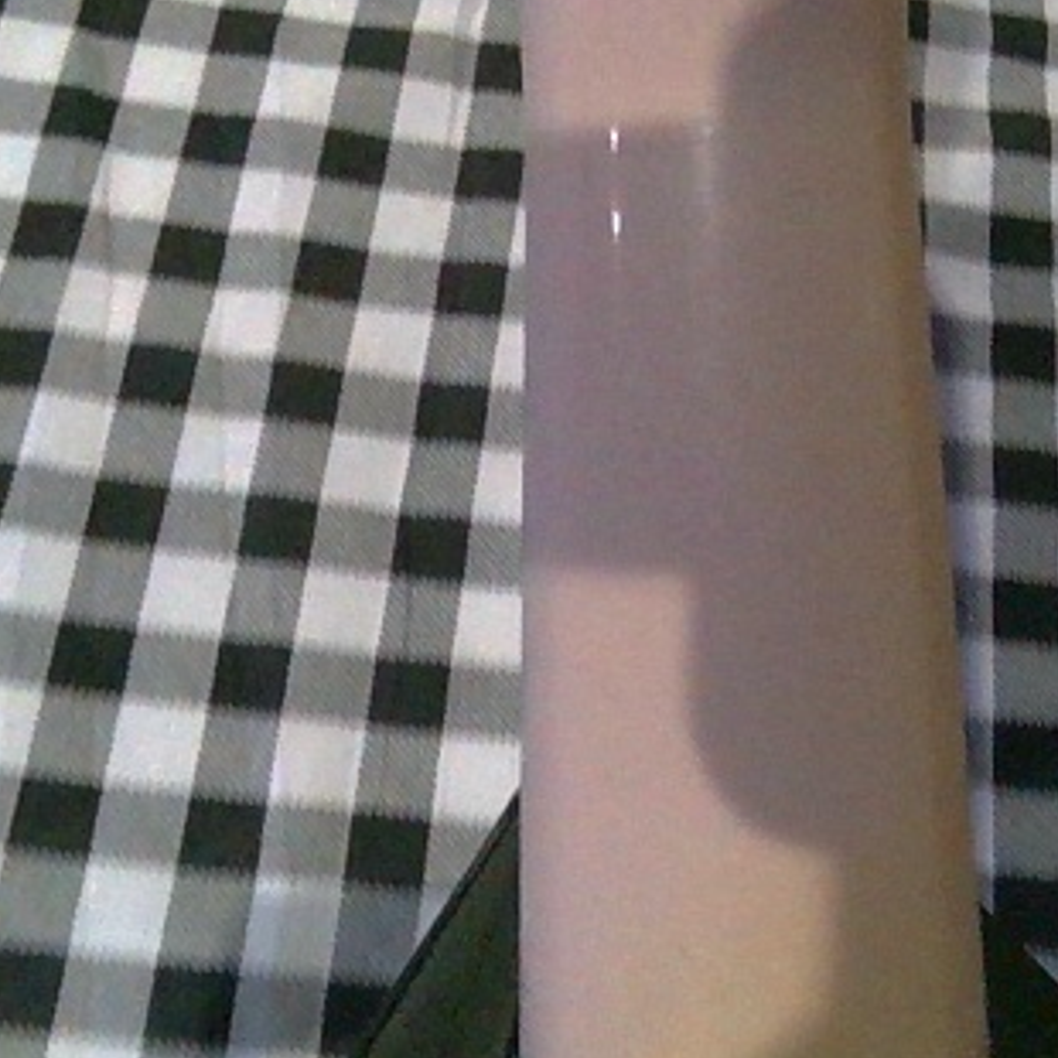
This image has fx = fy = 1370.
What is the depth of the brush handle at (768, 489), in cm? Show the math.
Physical size ≈ 2.4 cm
Endpoints: (523, 496), (939, 485)
Size in the image = sqrt((939 - 523)^2 + (496 - 485)^2) = 416 px
Depth = focal length * physical size / size in the image = 1370 * 2.4 / 416 = 7.9 cm
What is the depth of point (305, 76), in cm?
21.6
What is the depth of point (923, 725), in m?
0.07
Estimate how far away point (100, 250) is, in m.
0.20
